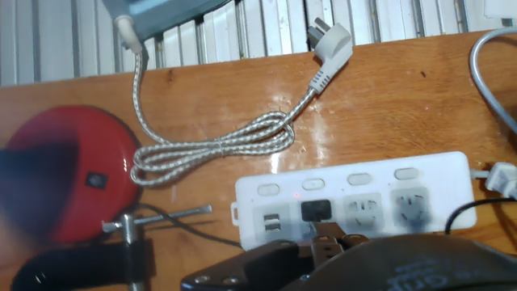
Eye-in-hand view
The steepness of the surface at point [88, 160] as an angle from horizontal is 1°.
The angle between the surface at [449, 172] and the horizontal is 3°.
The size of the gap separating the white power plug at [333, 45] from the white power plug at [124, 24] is 16.3 cm.
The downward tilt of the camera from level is 82°.
